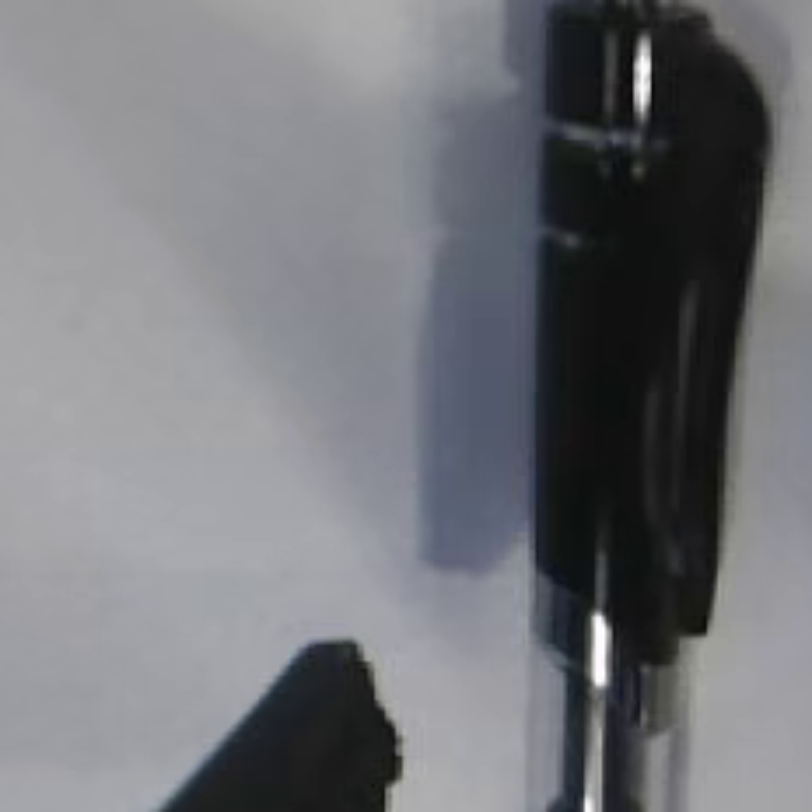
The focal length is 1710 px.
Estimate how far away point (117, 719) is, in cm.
14.5
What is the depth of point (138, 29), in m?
0.126
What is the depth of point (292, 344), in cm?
13.3
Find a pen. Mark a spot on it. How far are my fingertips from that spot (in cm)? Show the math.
Where the fingertips would meet: at (613, 686), depth ~ 12.1 cm
Pen: at (631, 358), depth ~ 12.2 cm
Ahead = object depth - fingertip depth = 12.2 - 12.1 = 0.1 cm
Right of the fingertips ~ 0.1 cm
Down from the fingertips ~ -2.3 cm
Straight-line distance = sqrt(ahead**2 + right**2 + down**2) = sqrt(0.1**2 + 0.1**2 + (-2.3)**2) = 2.3 cm
